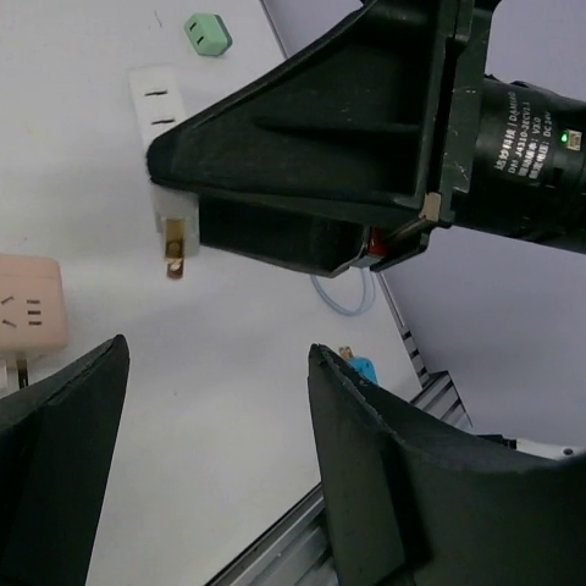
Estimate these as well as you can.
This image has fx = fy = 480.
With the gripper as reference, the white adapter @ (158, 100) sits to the left.
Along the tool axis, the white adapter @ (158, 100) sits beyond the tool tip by 7 cm.
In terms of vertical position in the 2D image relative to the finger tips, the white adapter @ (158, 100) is further up.
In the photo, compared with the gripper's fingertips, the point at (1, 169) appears higher.
